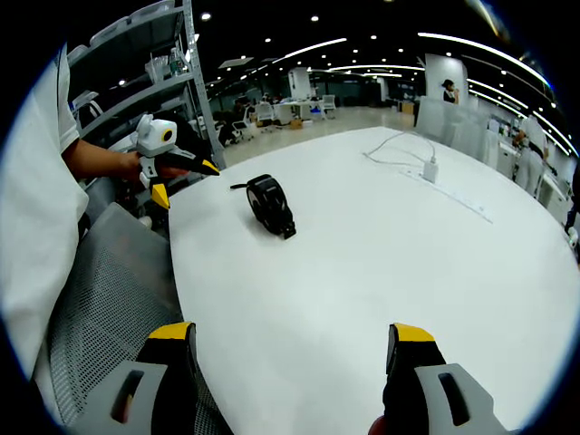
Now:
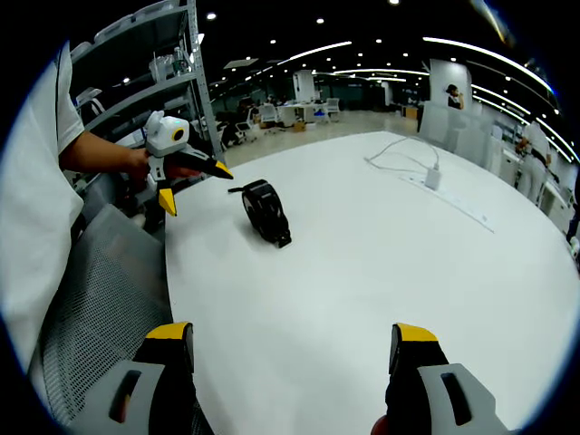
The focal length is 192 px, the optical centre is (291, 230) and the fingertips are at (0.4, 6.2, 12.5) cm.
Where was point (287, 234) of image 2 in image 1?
[292, 226]
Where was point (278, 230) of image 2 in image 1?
[283, 222]
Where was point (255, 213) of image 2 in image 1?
[260, 206]
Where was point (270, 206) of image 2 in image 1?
[275, 198]
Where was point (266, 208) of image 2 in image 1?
[272, 201]
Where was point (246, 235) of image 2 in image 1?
[252, 228]
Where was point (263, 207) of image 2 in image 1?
[268, 200]
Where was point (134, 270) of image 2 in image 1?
[141, 268]
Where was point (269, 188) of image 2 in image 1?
[274, 182]
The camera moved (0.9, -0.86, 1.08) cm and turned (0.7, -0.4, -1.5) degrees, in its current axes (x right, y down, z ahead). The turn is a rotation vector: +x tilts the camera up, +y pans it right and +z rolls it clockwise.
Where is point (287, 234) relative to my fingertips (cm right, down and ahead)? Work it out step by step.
In image 1: (292, 226)
Lens distortion: small
With the camera's turn undone = (292, 226) rotated by (-0.7, 0.4, 1.5) degrees = (293, 228)
Shift in x = 293 - 287 = 6 px, too small to triangulate
Depth by eye ≈ 29.5 cm
Right of the camera = (x - centre x) × depth / focal length = (287 - 291) × 29.5 / 192 = -0.6 cm
Down from the camera = (y - centre y) × depth / focal length = (234 - 230) × 29.5 / 192 = 0.6 cm
Offset = (right, down, depth) - fingertips = (-0.6, 0.6, 29.5) - (0.4, 6.2, 12.5) = (-1.0, -5.6, 17.0) cm
Is that point where the fingertips would close? no
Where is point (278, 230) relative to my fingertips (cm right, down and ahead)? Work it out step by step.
In image 1: (283, 222)
Lens distortion: small
With the camera's turn undone = (283, 222) rotated by (-0.7, 0.4, 1.5) degrees = (285, 224)
Shift in x = 285 - 278 = 7 px, too small to triangulate
Depth by eye ≈ 28.8 cm
Right of the camera = (x - centre x) × depth / focal length = (278 - 291) × 28.8 / 192 = -2.0 cm
Down from the camera = (y - centre y) × depth / focal length = (230 - 230) × 28.8 / 192 = 0.0 cm
Offset = (right, down, depth) - fingertips = (-2.0, 0.0, 28.8) - (0.4, 6.2, 12.5) = (-2.4, -6.2, 16.3) cm
Is that point where the fingertips would close? no
